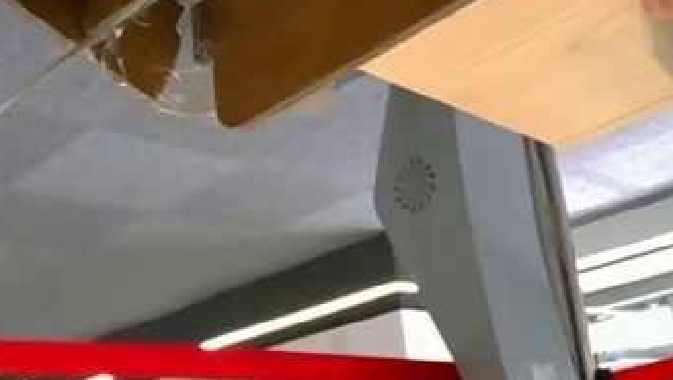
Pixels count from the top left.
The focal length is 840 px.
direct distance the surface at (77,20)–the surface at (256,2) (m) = 0.043
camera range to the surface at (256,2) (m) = 0.220
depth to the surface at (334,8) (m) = 0.200
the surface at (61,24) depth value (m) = 0.212
